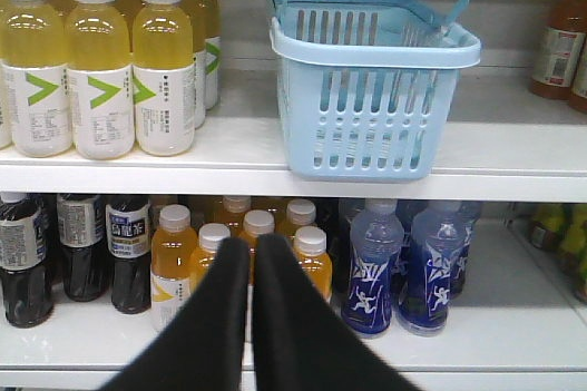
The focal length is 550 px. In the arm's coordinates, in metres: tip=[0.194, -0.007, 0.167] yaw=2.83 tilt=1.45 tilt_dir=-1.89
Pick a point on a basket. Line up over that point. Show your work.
Basket: pixel (368, 115)
Going straight down, the gripper lands at: (243, 361)
Gap right in the image ≈ 0.130 m
Gap up in the image ≈ 0.383 m
Image right, in the arm's axes = (cos(yaw), sin(yaw)) = (cos(2.83), sin(2.83)) = (-0.952, 0.307)
Image up, in the arm's axes = (-sin(yaw), cos(yaw)) = (-0.307, -0.952)
Move = gap right * image right + gap up * image up = 0.130 * (-0.952, 0.307) + 0.383 * (-0.307, -0.952) = (-0.241, -0.325) m
Goal = tip + move = (0.194, -0.007) + (-0.241, -0.325) = (-0.047, -0.332) m
Distance to move = sqrt((-0.241)^2 + (-0.325)^2) = 0.405 m
Lined up before moving (within 0.02 m)? 0.405 >= 0.02, so no
